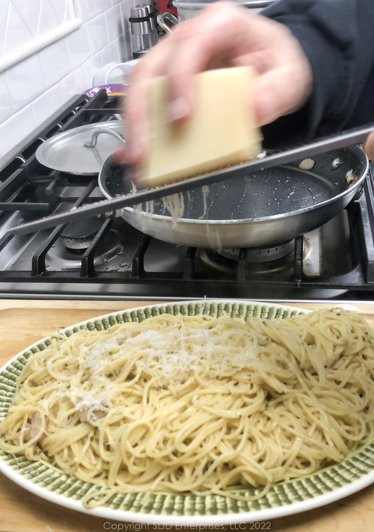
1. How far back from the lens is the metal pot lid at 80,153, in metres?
Roughly 1.372 metres
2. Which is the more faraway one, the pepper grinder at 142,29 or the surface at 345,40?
The pepper grinder at 142,29
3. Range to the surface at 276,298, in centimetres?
Roughly 107.8 centimetres
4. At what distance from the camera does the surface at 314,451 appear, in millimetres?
Roughly 893 millimetres
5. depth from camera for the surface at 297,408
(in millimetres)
Roughly 941 millimetres
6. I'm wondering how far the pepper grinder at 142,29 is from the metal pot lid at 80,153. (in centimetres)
Roughly 64.5 centimetres
